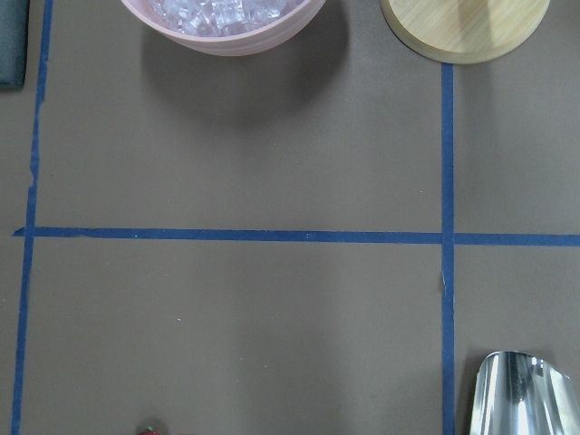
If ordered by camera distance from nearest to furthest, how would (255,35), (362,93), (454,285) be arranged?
(255,35) < (454,285) < (362,93)

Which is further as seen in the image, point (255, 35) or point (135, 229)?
point (135, 229)

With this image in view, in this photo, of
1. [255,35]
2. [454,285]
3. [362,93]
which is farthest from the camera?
[362,93]

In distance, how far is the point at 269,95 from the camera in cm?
40.0

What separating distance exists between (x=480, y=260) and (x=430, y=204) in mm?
65

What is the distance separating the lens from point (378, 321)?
1.217 ft

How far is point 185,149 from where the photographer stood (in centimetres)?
40.6

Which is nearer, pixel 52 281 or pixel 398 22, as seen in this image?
pixel 398 22

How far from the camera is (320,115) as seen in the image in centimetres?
39.2

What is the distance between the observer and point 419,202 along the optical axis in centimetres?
37.5

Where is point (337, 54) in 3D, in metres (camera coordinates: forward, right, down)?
(0.395, 0.044, -0.152)

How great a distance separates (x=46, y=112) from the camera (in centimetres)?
42.7

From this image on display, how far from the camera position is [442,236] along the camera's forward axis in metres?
0.37

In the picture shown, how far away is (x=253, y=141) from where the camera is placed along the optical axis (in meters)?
0.40

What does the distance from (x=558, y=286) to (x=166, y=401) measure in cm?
36.2

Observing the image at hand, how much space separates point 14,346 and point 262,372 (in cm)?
24.9

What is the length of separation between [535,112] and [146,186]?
0.36 metres

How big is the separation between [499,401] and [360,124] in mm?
262

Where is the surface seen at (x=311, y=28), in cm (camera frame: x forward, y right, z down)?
(40.1, 1.9, -18.0)

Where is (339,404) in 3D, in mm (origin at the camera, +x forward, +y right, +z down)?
(369, 43, 166)

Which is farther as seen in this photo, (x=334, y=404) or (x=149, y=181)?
(x=149, y=181)

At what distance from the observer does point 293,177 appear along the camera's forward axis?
391 millimetres

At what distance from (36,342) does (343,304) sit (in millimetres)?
300
